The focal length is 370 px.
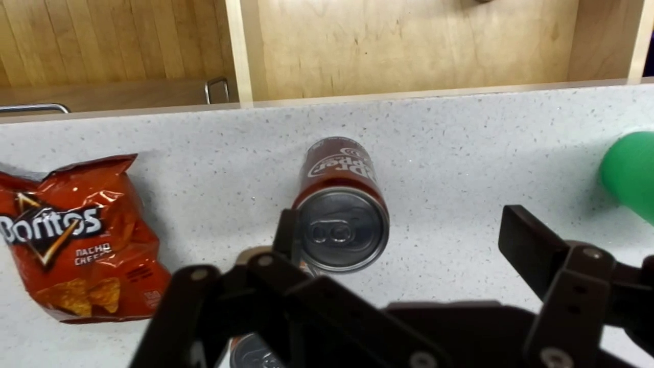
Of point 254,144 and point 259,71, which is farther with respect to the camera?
point 259,71

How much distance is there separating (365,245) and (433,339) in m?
0.120

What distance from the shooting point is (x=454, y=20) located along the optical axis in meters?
0.405

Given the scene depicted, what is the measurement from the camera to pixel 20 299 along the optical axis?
34.1 centimetres

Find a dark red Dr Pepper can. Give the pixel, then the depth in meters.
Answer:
[342, 230], 0.202 meters

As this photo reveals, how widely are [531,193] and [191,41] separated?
102.7 cm

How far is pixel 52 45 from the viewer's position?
108.3 centimetres

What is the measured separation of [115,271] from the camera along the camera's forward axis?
268 mm

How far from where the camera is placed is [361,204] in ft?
0.654

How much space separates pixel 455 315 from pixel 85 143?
0.980ft

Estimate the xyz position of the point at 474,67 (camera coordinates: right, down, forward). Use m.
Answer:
(0.163, -0.131, 0.422)

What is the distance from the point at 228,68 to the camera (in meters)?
1.085

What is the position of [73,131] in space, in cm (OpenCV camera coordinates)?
(-19.3, -4.0, 28.3)

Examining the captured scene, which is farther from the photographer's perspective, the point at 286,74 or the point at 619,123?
the point at 286,74

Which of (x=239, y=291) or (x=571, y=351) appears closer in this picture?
(x=571, y=351)

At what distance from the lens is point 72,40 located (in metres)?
1.075

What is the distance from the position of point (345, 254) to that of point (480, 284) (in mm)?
202

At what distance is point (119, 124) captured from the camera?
0.926 ft
